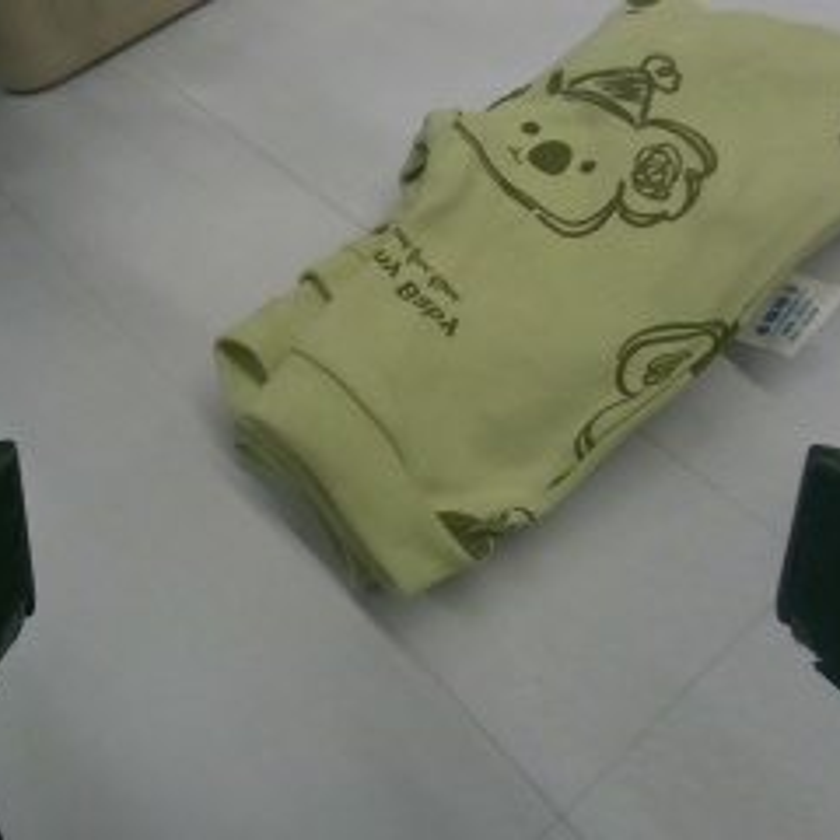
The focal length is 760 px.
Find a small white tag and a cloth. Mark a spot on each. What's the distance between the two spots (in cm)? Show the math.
Small white tag: pixel (785, 316), depth ≈ 21.7 cm
Cloth: pixel (572, 299), depth ≈ 21.9 cm
Offset across the image ≈ 6.1 cm
Depth offset = 21.9 − 21.7 = 0.2 cm
Straight-line distance = √(offset across the image² + depth offset²) = √(6.1² + 0.2²) = 6.1 cm
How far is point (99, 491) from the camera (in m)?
0.241
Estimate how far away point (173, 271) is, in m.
0.289
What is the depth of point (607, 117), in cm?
24.7
